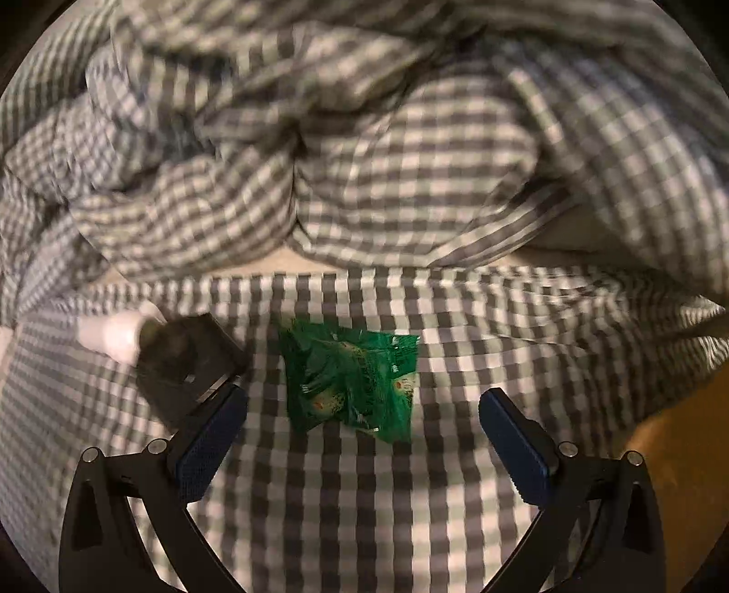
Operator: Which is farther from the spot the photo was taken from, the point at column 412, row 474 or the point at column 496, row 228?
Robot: the point at column 496, row 228
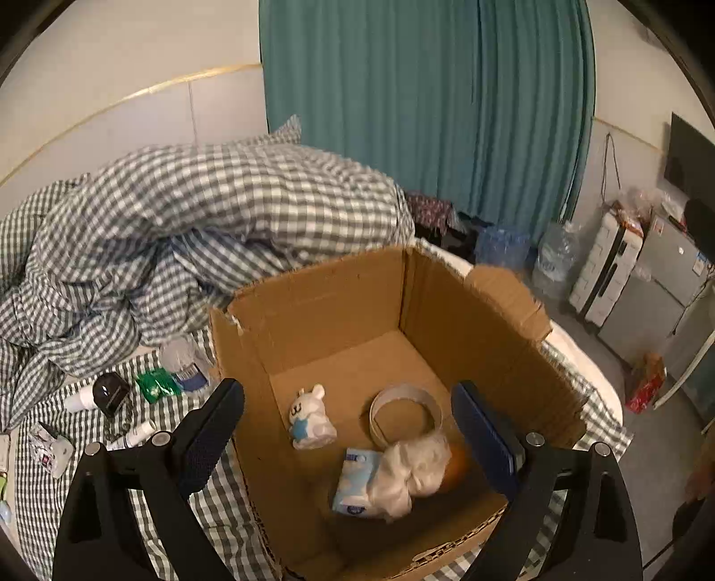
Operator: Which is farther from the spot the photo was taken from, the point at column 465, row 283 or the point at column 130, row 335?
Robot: the point at column 130, row 335
